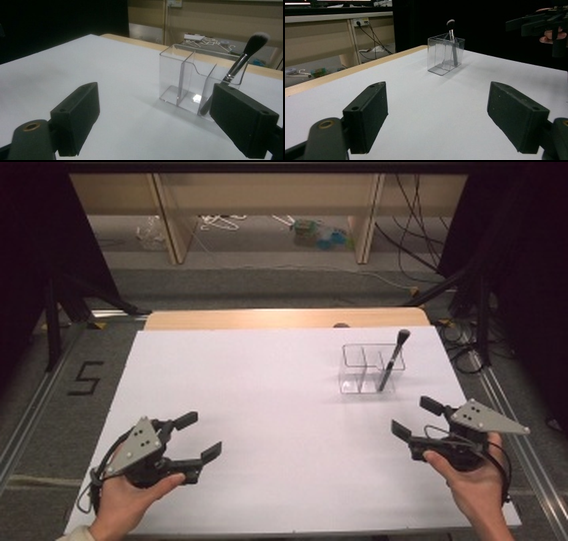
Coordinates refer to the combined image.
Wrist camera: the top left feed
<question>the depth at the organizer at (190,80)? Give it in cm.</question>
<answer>Maybe 23.6 centimeters.</answer>
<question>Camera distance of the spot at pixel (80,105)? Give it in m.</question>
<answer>I'd say 0.071 meters.</answer>
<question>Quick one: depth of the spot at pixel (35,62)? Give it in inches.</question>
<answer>Looks like 18.9 inches.</answer>
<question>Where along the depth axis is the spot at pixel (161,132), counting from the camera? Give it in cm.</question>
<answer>Roughly 24.0 centimeters.</answer>
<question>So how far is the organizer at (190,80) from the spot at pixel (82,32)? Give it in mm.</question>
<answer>Somewhere around 1199 millimeters.</answer>
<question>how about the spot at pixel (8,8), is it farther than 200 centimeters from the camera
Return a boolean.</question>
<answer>False</answer>
